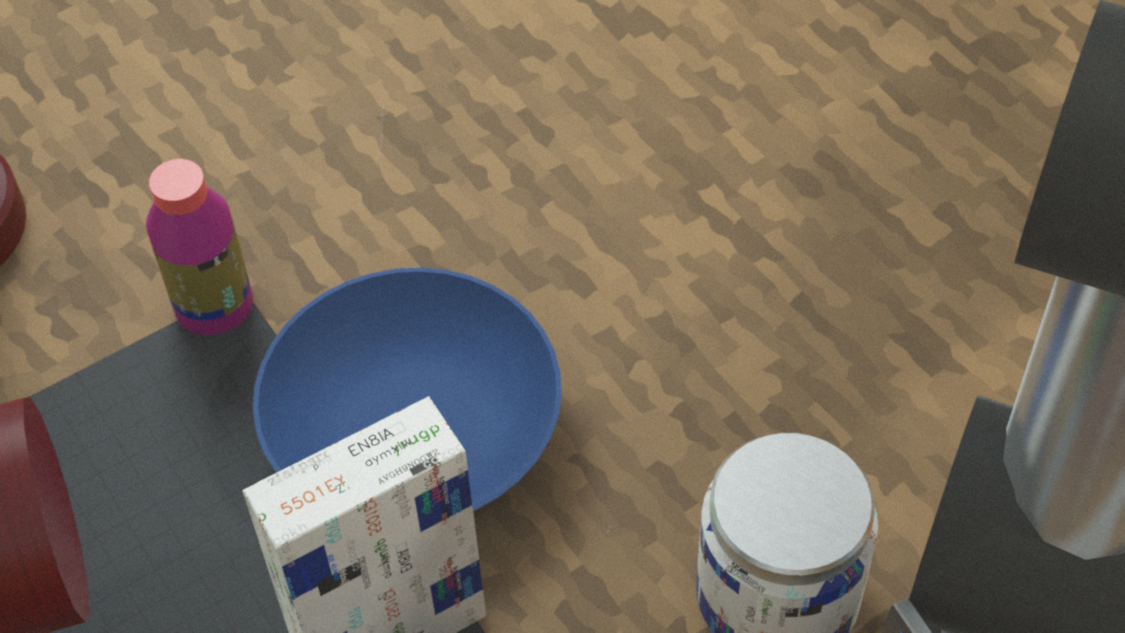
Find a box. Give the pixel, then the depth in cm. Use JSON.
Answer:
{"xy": [374, 532], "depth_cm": 86.5}

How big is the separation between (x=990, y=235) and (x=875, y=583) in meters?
0.257

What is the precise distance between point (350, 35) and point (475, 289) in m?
0.263

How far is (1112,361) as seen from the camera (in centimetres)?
69.7

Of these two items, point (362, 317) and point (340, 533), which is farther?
point (362, 317)

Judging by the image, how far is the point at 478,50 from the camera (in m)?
1.240

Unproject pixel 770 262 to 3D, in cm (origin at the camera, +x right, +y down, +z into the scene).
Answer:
(12.8, -3.3, 113.1)

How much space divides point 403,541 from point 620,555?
17.1 centimetres

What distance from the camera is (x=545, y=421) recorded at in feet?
3.381

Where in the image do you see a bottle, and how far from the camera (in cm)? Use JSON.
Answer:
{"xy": [197, 250], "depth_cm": 104.3}

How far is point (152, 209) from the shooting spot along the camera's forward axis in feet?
3.426

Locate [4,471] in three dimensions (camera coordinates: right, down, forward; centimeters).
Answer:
(-18.3, 5.1, 60.4)

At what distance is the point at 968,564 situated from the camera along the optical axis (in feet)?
2.520

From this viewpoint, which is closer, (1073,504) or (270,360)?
(1073,504)

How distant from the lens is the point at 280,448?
1.028m

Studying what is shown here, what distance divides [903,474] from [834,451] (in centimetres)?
12.6

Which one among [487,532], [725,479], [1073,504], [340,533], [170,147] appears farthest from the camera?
[170,147]

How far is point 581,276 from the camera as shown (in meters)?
1.128

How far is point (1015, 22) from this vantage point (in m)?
1.244
